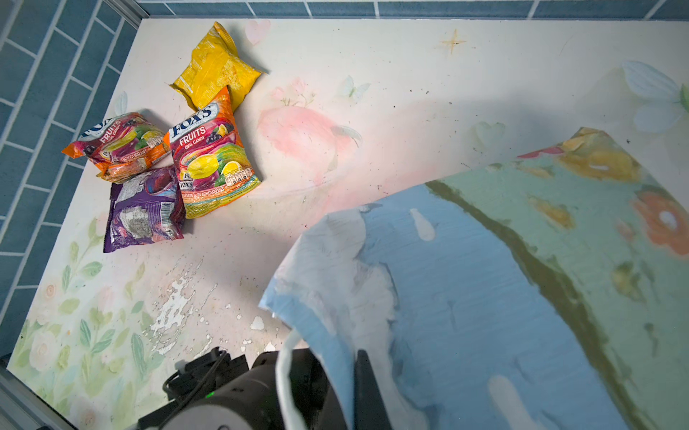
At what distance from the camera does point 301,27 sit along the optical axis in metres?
0.41

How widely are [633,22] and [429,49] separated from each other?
230 mm

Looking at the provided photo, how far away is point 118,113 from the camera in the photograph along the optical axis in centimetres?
48.4

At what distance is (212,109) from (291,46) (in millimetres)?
167

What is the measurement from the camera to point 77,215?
0.47m

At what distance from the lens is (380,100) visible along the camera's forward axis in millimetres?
350

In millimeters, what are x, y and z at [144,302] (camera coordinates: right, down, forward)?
(-334, 116, 392)

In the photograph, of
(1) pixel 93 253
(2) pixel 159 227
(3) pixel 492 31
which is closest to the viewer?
(3) pixel 492 31

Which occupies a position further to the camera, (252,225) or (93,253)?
(93,253)

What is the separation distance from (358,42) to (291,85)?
122mm

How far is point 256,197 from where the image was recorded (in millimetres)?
372

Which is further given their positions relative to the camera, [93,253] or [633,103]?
[93,253]

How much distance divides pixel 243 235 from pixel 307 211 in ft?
0.35

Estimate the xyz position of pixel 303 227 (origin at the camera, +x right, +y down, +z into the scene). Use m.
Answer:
(-0.066, 0.004, 0.344)

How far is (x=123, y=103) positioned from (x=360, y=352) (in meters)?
0.67

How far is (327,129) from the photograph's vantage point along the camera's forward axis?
36.3 cm

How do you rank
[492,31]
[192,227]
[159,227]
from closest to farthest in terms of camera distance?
[492,31] < [159,227] < [192,227]

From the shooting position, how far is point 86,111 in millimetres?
510

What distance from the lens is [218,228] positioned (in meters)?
0.38

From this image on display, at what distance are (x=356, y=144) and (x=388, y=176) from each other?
0.07 metres

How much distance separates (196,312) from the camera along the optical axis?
36.4 centimetres

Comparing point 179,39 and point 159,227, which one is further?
point 179,39

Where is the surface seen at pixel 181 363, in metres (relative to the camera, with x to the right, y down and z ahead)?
(-0.248, 0.190, 0.355)
